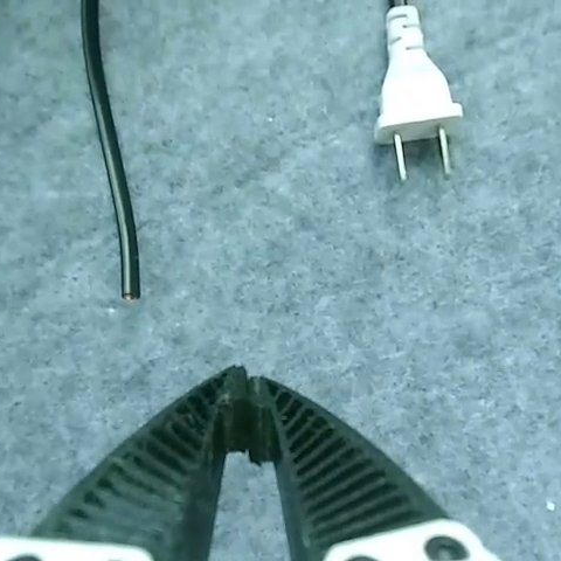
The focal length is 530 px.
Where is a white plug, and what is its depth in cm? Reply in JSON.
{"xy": [420, 110], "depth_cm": 14.9}
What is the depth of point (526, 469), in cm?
15.1
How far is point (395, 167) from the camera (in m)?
0.162
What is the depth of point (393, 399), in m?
0.156
